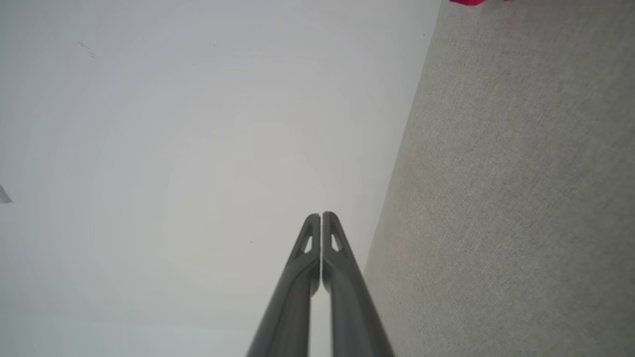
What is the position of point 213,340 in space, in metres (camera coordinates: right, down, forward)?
(-0.426, 0.668, 0.996)

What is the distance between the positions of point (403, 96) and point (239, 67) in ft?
1.19

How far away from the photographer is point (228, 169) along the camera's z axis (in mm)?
634

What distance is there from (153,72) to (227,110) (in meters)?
0.16

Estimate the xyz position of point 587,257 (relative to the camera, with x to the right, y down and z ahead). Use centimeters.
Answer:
(13.7, 4.0, 11.9)

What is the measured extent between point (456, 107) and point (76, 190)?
892mm

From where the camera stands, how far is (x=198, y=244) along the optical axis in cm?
74.8

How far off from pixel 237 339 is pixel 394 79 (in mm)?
1099

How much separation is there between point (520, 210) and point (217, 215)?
27.05 inches

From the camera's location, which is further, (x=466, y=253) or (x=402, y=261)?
(x=402, y=261)

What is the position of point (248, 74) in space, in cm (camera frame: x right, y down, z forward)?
(-14.9, -22.3, 53.0)

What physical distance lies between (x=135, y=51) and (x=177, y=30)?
100 mm

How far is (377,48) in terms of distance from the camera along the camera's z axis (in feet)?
1.64

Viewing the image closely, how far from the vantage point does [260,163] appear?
634mm

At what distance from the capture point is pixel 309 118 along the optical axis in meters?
0.58

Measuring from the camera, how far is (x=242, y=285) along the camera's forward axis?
33.38 inches

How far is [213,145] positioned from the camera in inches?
23.61

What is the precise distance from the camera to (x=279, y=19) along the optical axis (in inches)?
18.95

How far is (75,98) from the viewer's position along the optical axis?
52.2cm

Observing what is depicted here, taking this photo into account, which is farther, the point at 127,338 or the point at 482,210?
the point at 127,338

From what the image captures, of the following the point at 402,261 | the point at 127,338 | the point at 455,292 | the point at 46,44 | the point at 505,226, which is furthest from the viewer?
the point at 127,338

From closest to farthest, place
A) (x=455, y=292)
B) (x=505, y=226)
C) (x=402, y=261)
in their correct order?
1. (x=505, y=226)
2. (x=455, y=292)
3. (x=402, y=261)

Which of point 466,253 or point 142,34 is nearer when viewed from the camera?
point 466,253
